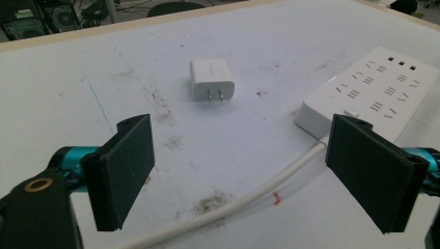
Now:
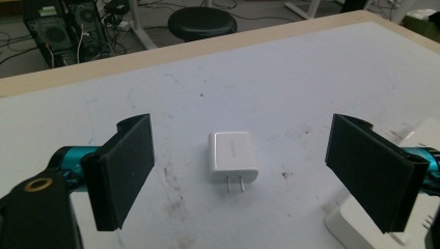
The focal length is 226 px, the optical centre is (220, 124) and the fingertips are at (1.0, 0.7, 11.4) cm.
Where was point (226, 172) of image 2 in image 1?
[206, 85]
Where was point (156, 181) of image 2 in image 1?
[145, 103]
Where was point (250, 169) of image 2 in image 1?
[227, 81]
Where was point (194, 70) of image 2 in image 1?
[174, 29]
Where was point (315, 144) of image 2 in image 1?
[285, 74]
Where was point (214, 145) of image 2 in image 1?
[194, 68]
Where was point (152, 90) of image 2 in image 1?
[136, 44]
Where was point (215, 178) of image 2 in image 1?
[197, 94]
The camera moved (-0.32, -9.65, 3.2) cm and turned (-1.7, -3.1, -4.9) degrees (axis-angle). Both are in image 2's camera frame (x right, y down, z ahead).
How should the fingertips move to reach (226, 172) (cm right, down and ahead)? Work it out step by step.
Match in image 1: (206, 85)
Lens distortion: small
With the camera's turn undone = (206, 85) rotated by (1.7, 3.1, 4.9) degrees = (222, 78)
Parallax in y = 78 - 172 = -94 px
Pixels from centre = 78 - 124 = -46 px
Depth = (focal length * move down - pixels from centre * move ahead) / parallax = (226 * (-9.65) - (-46) * 3.2) / (-94) = (-2180.9 - (-147.2)) / (-94) = -2033.7 / (-94) = 21.6 cm
Right of the camera = (x - centre x) * depth / focal length = (226 - 220) * 21.6 / 226 = 0.6 cm
Down from the camera = (y - centre y) * depth / focal length = (172 - 124) * 21.6 / 226 = 4.6 cm
Offset = (right, down, depth) - fingertips = (0.6, 4.6, 21.6) - (1.0, 0.7, 11.4) = (-0.4, 3.9, 10.2) cm
If I closed now, would that point be between the fingertips? no
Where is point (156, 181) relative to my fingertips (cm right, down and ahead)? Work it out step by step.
Match in image 1: (145, 103)
Lens distortion: small
With the camera's turn undone = (145, 103) rotated by (1.7, 3.1, 4.9) degrees = (160, 91)
Parallax in y = 91 - 181 = -90 px
Pixels from centre = 91 - 124 = -33 px
Depth = (focal length * move down - pixels from centre * move ahead) / parallax = (226 * (-9.65) - (-33) * 3.2) / (-90) = (-2180.9 - (-105.6)) / (-90) = -2075.3 / (-90) = 23.1 cm
Right of the camera = (x - centre x) * depth / focal length = (156 - 220) * 23.1 / 226 = -6.5 cm
Down from the camera = (y - centre y) * depth / focal length = (181 - 124) * 23.1 / 226 = 5.8 cm
Offset = (right, down, depth) - fingertips = (-6.5, 5.8, 23.1) - (1.0, 0.7, 11.4) = (-7.5, 5.1, 11.7) cm
If I closed now, would that point be between the fingertips? no
